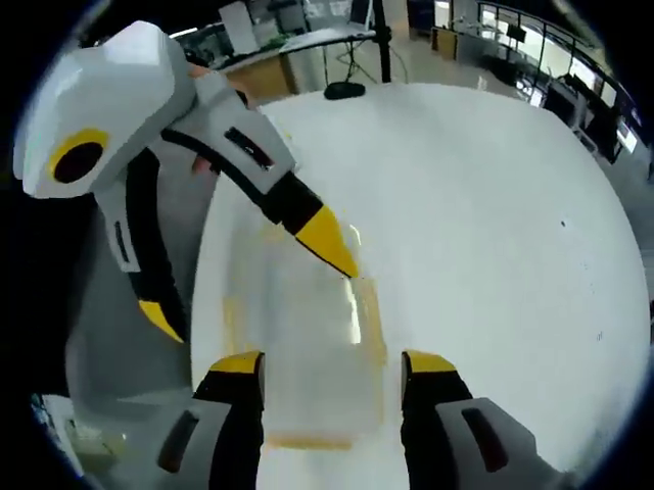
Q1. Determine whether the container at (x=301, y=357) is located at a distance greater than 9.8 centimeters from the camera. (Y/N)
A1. Y

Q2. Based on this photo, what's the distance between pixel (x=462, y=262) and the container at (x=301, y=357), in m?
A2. 0.205 meters

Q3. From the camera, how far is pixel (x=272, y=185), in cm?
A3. 9.2 centimeters

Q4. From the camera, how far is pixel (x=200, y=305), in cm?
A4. 24.4 centimeters

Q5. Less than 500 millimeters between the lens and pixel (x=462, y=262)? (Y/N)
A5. Y

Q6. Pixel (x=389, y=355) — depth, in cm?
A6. 19.0 centimeters

